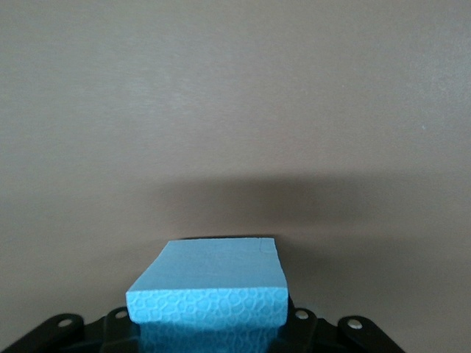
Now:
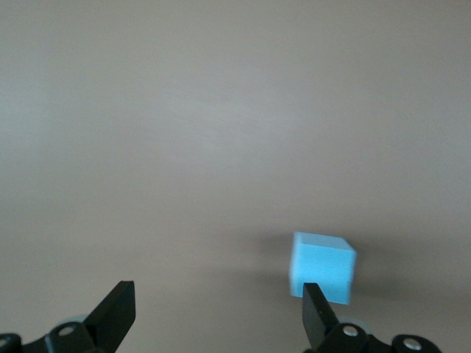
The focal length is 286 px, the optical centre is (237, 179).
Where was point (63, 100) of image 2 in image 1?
out of view
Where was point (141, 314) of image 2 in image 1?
out of view
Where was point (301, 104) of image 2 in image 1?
out of view
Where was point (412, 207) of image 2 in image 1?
[407, 155]
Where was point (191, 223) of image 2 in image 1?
out of view
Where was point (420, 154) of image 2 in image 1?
[415, 39]
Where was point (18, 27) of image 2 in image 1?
out of view
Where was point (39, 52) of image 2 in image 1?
out of view
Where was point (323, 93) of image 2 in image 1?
out of view
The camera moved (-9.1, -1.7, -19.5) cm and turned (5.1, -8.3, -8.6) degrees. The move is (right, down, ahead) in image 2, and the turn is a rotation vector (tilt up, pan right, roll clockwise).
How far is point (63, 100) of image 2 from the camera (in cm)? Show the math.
In image 1: out of view, so can't triangulate
Depth ≈ 40.1 cm
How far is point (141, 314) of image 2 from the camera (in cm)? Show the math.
In image 1: out of view, so can't triangulate
Depth ≈ 40.6 cm
